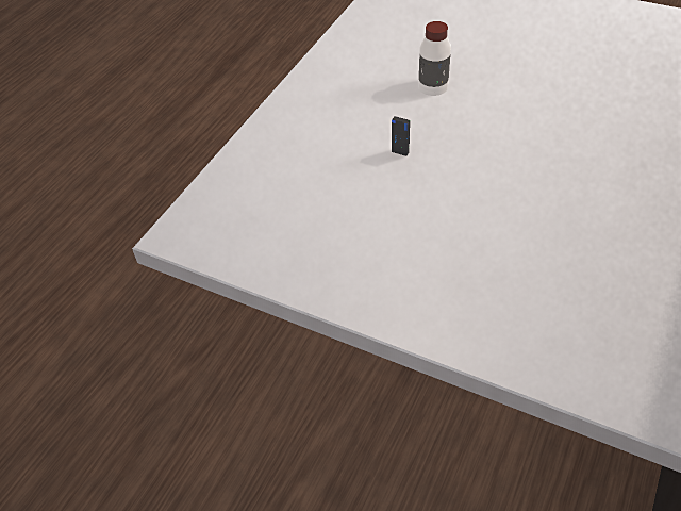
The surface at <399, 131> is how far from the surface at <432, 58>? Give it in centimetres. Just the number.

13.8

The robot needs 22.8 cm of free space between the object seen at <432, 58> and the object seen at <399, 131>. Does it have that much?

No

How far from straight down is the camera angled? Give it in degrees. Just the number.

41

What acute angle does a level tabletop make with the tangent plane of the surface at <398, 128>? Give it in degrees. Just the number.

90

